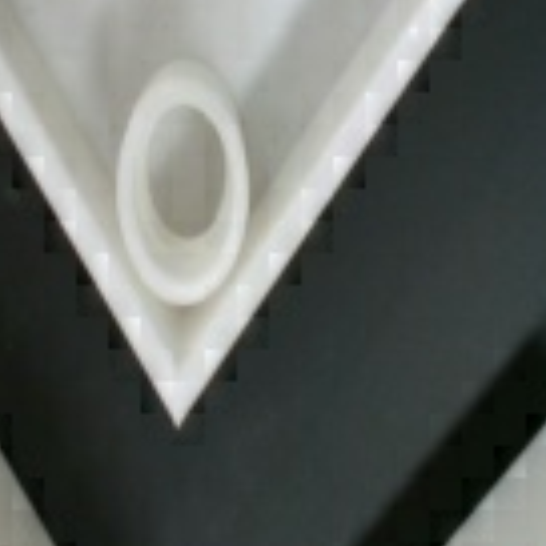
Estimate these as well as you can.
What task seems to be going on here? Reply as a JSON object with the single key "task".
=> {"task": "picking up or placing a part in a tray"}
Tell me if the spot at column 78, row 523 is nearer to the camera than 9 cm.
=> no
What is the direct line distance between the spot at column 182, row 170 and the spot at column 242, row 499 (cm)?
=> 6.3
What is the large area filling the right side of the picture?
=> a dark grey flat surface
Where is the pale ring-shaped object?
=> The ring-shaped object is inside the corner of a white, raised-edge tray.
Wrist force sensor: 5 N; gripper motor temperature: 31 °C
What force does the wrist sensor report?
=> The wrist sensor reports a force of 5 N.
